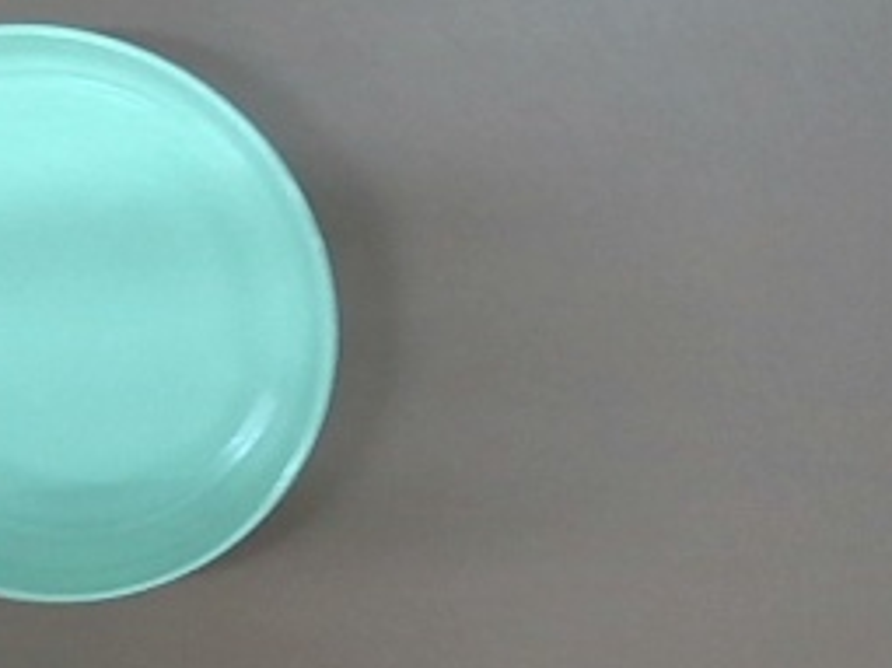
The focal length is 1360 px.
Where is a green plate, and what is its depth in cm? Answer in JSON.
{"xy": [43, 299], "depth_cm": 47.8}
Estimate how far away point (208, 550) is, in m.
0.48
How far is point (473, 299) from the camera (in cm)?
48.1
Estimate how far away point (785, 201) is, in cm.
47.0
